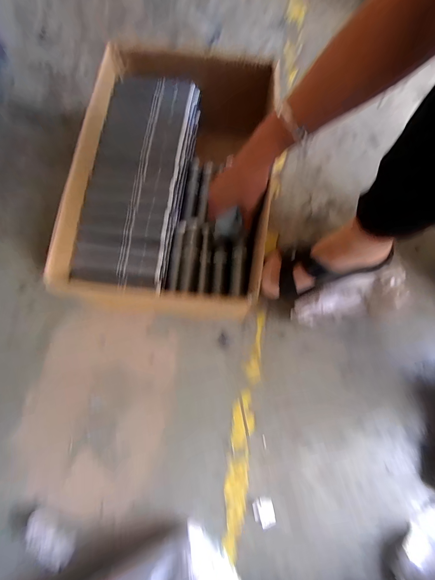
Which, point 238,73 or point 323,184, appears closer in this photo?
point 238,73

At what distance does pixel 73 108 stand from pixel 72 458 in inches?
26.23

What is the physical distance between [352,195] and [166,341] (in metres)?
0.462

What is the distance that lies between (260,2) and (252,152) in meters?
0.613

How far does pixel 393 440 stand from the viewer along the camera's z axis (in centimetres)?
47.2

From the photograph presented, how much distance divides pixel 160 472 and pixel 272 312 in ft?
1.063

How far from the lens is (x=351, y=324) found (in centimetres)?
49.5

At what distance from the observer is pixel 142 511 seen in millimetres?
439

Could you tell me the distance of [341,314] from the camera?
1.620 ft

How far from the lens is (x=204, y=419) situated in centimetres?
48.9

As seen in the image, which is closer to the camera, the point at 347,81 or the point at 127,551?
the point at 347,81

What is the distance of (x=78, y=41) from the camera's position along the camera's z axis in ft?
2.214

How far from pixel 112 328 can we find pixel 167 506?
0.994 feet

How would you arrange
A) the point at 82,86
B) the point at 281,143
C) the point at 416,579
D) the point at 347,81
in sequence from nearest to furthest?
the point at 347,81 < the point at 281,143 < the point at 416,579 < the point at 82,86

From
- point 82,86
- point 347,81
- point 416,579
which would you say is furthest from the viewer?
point 82,86

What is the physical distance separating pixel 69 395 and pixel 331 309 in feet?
1.576

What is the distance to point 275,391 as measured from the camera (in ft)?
1.619

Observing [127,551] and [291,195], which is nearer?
[127,551]

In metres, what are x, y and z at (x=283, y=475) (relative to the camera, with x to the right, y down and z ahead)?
(0.108, 0.304, 0.460)

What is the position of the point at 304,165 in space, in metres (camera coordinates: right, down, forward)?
(0.182, -0.259, 0.586)

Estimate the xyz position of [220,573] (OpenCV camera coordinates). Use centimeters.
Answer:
(0.4, 44.3, 43.9)

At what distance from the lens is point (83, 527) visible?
424 millimetres

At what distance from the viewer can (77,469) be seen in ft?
1.480
